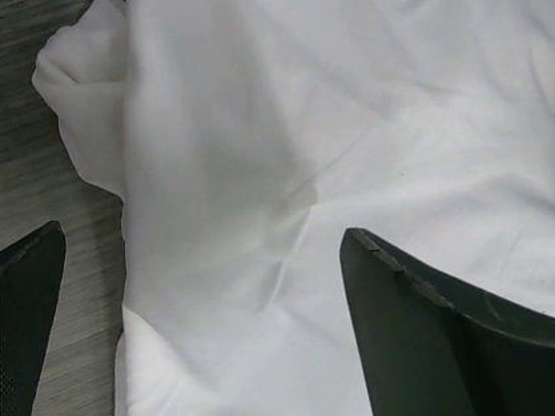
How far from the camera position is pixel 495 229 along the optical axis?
0.694 feet

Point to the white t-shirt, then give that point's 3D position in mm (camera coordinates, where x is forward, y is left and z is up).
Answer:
(352,117), at (159, -22, 27)

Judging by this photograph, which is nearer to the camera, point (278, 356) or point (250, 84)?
point (250, 84)

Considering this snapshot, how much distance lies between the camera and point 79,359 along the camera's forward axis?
0.665 ft

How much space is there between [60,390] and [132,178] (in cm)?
11.5

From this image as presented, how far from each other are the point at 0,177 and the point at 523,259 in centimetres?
20.1

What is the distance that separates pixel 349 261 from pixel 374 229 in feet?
0.14

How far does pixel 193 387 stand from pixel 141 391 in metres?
0.02

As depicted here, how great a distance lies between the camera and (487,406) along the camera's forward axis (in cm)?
8.0

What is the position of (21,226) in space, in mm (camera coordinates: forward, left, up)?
(172, 88, -7)

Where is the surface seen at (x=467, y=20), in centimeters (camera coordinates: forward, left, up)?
(16.7, -6.0, 5.9)

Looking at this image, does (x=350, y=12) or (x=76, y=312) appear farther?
(x=76, y=312)

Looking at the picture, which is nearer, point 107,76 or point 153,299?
point 107,76

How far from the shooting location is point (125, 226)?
0.473ft

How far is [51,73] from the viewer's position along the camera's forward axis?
0.466 ft

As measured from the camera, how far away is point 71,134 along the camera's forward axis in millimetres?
154

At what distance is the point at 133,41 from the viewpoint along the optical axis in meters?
0.13

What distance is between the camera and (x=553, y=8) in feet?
0.60
